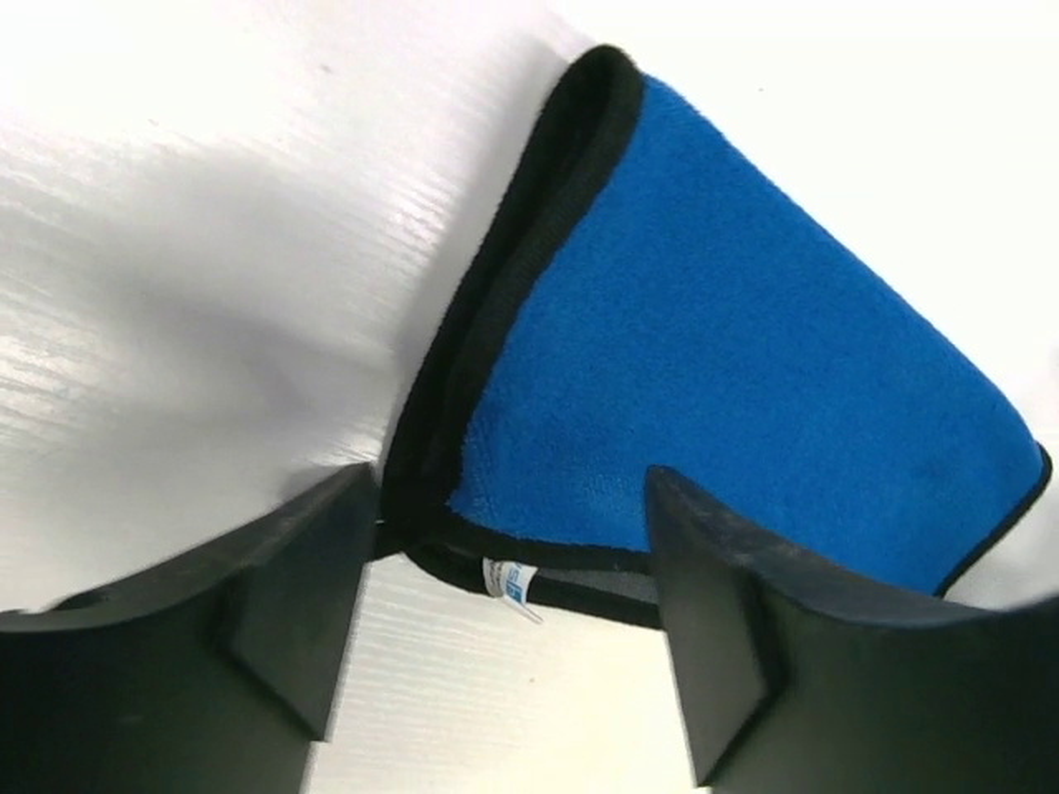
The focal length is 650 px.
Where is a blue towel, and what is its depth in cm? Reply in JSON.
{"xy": [656, 310], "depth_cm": 18.5}
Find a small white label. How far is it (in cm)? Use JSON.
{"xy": [508, 579], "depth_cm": 19.5}
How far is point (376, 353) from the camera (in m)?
0.17
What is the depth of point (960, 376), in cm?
25.7
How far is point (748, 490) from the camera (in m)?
0.22
